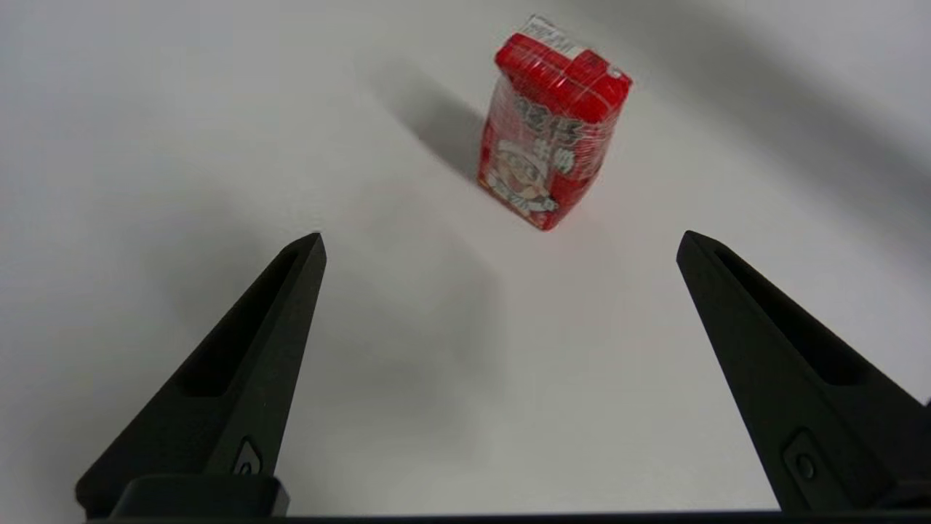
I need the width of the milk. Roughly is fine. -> About 2 in.
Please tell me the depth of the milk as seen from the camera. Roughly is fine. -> About 7 in.
